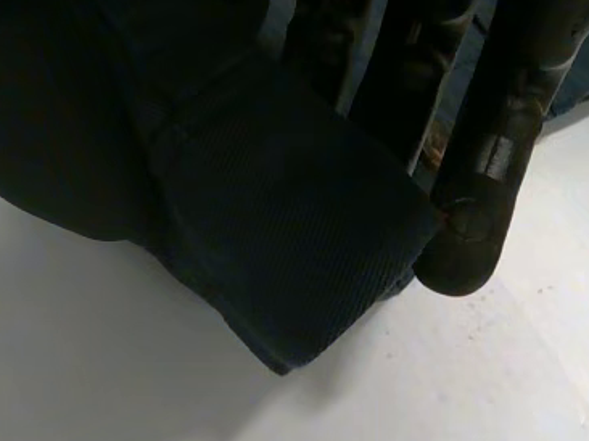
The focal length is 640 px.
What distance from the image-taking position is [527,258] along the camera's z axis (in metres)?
0.227

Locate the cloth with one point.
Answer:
(266,211)

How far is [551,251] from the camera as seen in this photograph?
23.9cm

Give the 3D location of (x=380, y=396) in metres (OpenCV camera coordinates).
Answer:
(0.021, 0.043, 0.155)

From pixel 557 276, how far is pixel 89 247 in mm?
169

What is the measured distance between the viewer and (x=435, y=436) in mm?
157

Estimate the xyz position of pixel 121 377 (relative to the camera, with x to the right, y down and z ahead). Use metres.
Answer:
(-0.035, 0.032, 0.124)

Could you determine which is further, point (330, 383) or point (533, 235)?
point (533, 235)

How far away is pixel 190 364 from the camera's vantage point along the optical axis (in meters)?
0.133

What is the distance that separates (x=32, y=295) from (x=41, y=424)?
0.026 m

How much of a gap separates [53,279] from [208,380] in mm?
39

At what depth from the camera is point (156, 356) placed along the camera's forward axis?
0.427 ft

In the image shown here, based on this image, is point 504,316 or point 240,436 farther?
point 504,316

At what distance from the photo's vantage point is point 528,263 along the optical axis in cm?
22.6

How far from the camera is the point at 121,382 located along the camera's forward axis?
0.405ft

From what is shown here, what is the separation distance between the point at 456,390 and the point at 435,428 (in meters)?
0.015

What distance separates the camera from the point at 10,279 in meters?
0.123
